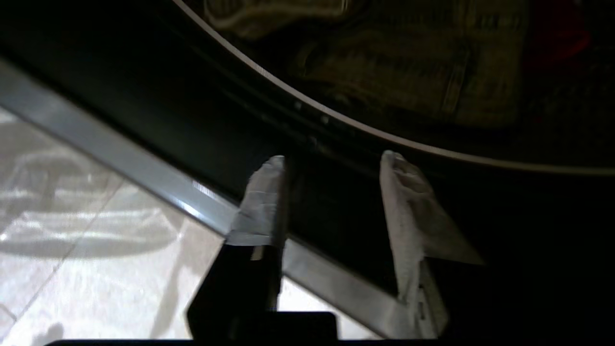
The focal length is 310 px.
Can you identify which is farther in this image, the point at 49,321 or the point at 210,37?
the point at 49,321

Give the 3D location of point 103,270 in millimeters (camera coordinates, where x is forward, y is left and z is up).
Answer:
(579, 389, -184)

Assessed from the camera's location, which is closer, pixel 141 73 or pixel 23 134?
pixel 141 73

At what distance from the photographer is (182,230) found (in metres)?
0.59

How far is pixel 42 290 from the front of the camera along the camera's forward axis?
0.58 meters

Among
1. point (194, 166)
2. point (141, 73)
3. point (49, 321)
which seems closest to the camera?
point (194, 166)

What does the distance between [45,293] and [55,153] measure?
28.1 centimetres

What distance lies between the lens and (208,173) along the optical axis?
0.487 feet

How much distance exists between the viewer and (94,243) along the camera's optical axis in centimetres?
59.3

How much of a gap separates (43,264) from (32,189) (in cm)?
15.7

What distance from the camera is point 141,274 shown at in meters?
0.57

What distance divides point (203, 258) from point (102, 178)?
0.28m

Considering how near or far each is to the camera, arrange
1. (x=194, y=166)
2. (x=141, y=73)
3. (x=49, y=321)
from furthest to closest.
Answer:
(x=49, y=321), (x=141, y=73), (x=194, y=166)

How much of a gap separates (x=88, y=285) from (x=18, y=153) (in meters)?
0.33

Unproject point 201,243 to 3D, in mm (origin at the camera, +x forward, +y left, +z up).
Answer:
(579, 201, -132)

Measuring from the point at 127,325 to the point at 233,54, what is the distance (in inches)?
22.01

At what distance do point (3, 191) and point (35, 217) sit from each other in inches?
3.77

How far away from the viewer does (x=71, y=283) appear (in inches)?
22.73

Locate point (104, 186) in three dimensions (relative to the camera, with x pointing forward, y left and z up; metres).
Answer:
(0.619, 0.411, -0.026)

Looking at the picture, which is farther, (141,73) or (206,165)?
(141,73)

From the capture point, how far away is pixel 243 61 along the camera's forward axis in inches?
8.80

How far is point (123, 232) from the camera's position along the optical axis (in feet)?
1.95

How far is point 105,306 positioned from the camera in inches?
22.17
